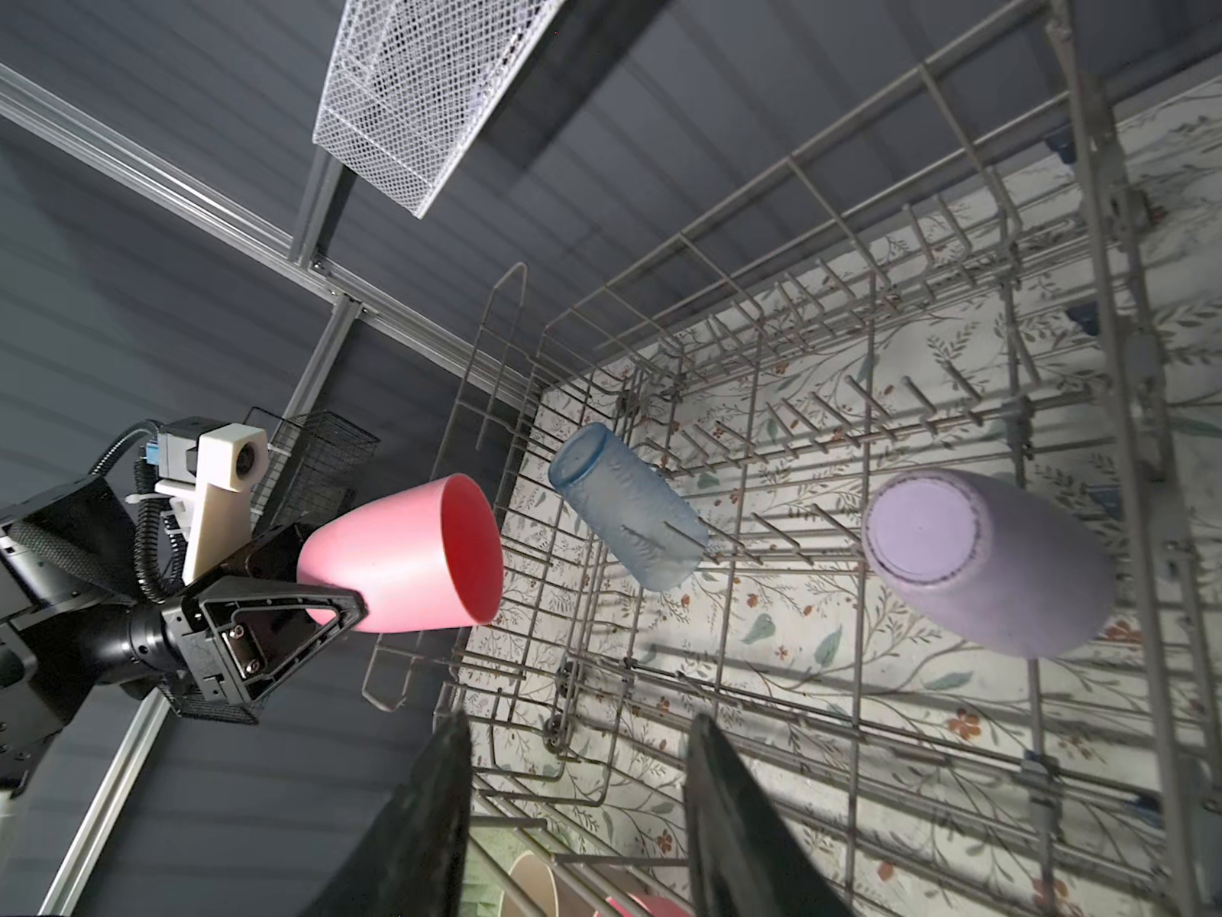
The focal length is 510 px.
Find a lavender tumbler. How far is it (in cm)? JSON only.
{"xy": [973, 549], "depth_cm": 19.9}
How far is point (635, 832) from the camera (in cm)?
45.1
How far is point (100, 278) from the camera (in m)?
0.69
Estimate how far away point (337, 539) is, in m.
0.29
